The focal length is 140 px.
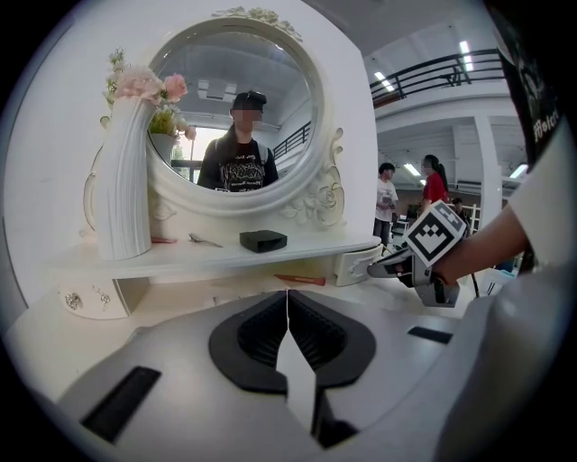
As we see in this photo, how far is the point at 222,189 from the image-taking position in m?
0.258

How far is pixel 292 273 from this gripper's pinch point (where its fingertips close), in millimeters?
207

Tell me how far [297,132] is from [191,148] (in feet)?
0.888

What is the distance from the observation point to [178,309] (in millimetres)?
162

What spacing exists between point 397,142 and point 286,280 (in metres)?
3.797

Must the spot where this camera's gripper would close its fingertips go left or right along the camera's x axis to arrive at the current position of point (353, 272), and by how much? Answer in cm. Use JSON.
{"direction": "right", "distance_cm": 13.8}

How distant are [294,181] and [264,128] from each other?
16.0 centimetres

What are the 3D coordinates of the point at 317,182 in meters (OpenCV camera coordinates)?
(0.080, -0.124, 0.351)

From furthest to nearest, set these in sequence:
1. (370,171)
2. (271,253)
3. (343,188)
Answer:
(370,171)
(343,188)
(271,253)

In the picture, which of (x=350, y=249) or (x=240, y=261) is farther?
(x=350, y=249)

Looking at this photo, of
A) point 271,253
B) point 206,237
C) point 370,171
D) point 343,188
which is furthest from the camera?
point 370,171

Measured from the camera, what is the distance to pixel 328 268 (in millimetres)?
291

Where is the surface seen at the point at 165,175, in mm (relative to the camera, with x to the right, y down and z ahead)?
(-215, -93, 181)

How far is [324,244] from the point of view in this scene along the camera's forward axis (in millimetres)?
270

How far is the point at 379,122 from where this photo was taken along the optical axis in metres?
1.888

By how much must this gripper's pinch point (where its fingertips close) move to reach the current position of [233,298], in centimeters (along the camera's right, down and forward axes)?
(-10.4, 6.8, 10.3)

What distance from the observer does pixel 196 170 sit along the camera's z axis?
24.4 cm

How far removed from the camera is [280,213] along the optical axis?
322 millimetres

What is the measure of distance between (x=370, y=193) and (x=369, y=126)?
0.320 meters

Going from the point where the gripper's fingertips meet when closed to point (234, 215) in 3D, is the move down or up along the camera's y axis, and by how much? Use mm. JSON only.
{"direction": "up", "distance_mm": 80}

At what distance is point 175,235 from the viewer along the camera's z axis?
0.222 meters

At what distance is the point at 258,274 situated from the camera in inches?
11.68

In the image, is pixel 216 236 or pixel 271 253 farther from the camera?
pixel 216 236

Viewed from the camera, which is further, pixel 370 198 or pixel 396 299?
pixel 370 198

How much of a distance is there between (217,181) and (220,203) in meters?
0.060

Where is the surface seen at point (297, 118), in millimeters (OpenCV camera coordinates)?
(28, -309, 320)

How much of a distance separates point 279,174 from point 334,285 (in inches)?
11.21
